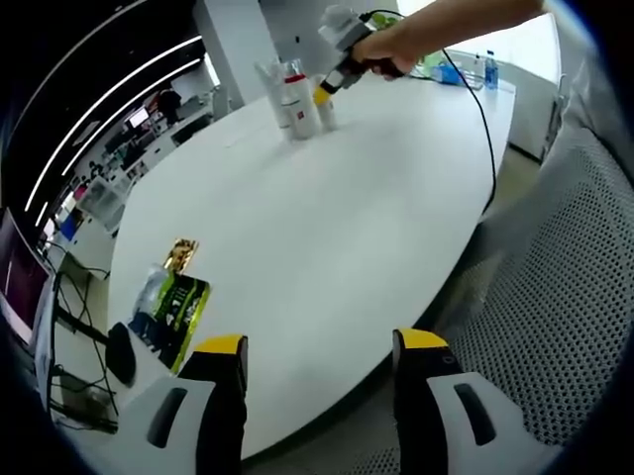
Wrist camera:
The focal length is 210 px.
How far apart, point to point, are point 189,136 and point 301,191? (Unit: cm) 258.0 cm
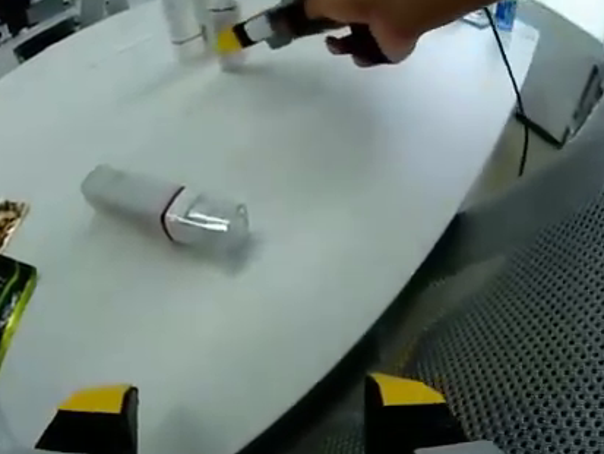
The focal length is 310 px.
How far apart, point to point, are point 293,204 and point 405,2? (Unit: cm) 16.5 cm
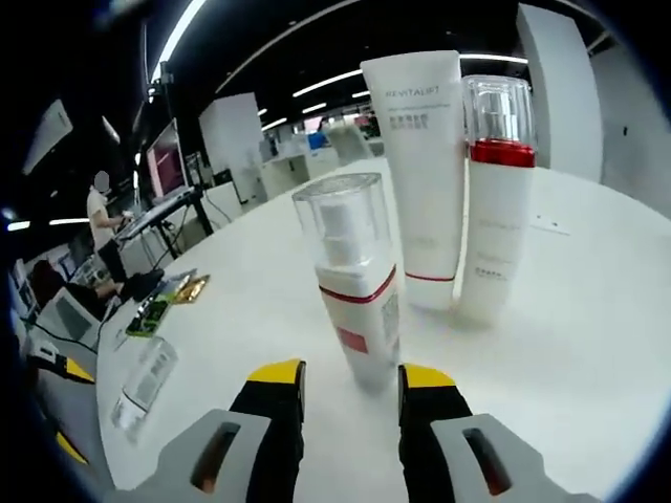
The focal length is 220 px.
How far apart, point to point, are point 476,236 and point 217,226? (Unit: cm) 199.2 cm
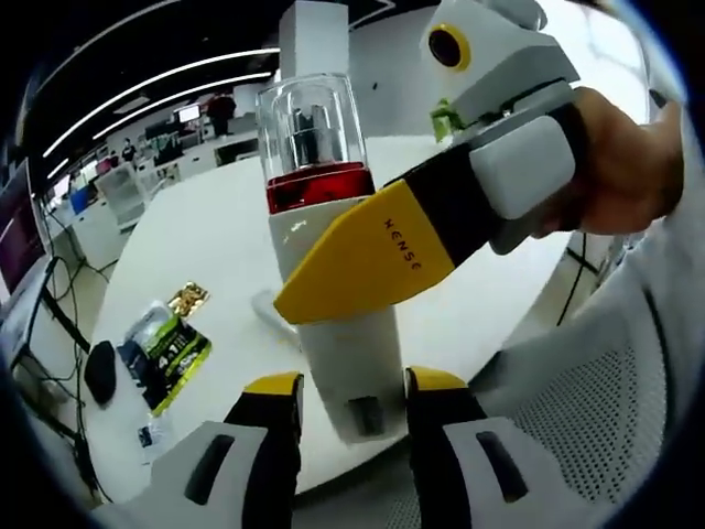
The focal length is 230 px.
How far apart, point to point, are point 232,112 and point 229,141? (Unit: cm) 172.1 cm
